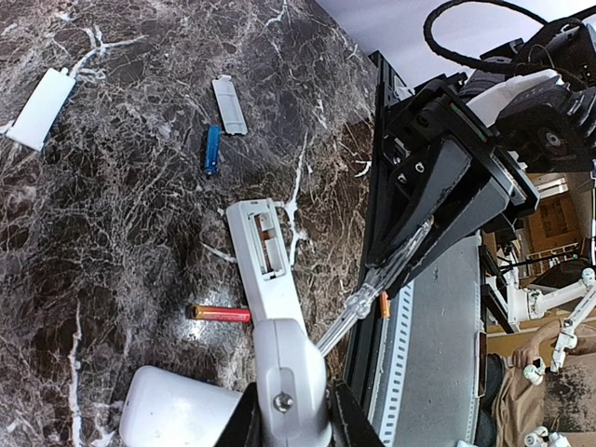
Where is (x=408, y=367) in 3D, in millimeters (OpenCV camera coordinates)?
(156, 187, 373)

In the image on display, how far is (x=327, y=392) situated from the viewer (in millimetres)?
80

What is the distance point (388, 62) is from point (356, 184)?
0.415 meters

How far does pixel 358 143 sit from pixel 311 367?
376mm

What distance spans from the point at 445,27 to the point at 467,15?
5.7cm

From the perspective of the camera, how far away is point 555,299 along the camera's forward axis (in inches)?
29.13

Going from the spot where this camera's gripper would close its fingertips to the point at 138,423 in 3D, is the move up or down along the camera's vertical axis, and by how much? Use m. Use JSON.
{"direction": "down", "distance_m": 0.058}

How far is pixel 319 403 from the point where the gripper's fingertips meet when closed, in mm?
20

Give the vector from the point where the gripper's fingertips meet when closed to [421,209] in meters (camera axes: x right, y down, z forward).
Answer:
(0.063, -0.062, 0.058)

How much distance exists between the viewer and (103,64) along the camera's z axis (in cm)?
19.3

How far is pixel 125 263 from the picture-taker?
0.181 meters

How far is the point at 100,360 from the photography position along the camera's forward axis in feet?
0.504

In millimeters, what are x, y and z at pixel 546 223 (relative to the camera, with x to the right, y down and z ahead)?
(3887, -29, 3773)

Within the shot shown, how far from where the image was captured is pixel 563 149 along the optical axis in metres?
0.091

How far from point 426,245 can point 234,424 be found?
0.126m

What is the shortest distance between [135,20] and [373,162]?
345 millimetres

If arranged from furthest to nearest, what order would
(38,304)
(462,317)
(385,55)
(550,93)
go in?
(385,55) → (462,317) → (38,304) → (550,93)

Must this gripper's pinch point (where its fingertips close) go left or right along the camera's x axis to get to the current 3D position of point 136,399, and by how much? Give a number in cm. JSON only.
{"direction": "left", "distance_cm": 8.9}

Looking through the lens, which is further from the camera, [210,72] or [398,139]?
[210,72]

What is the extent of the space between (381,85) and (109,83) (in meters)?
0.481

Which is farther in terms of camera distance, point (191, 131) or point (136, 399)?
point (191, 131)

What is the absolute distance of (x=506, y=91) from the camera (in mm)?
124

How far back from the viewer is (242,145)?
27.3cm

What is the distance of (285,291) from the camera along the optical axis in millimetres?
239

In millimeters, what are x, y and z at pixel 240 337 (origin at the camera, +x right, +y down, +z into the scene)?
(-36, 83, 225)

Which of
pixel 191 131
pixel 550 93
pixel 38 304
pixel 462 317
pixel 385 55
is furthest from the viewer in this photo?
pixel 385 55

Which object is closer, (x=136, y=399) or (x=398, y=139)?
(x=136, y=399)
